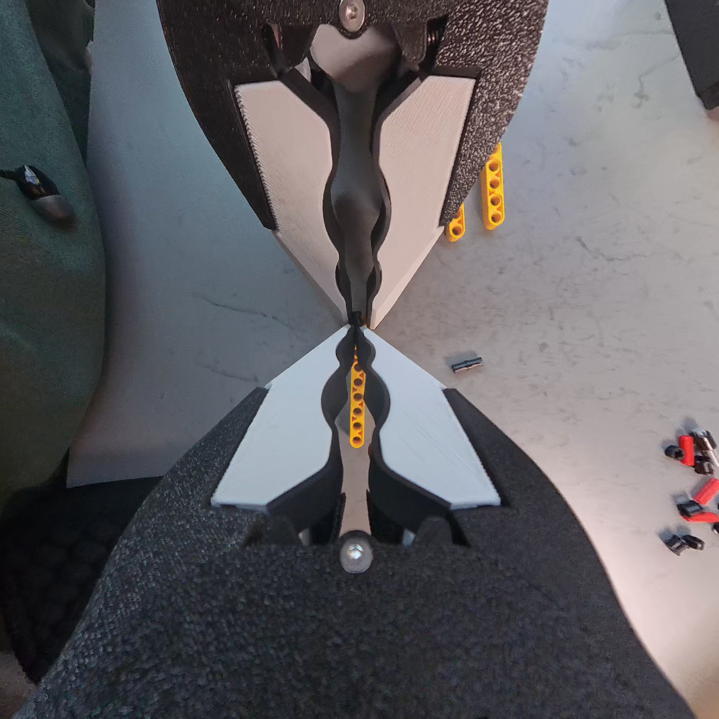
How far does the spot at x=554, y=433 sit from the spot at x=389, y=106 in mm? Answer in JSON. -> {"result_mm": 172}
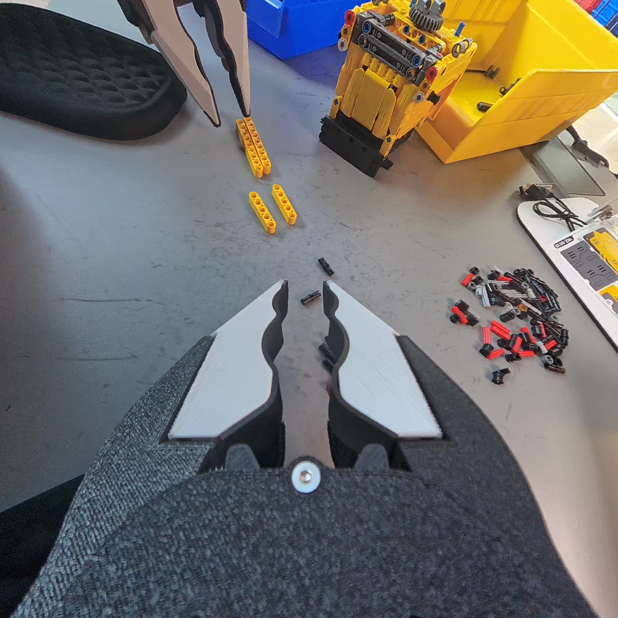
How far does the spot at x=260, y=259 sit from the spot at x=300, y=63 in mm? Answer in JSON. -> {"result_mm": 319}
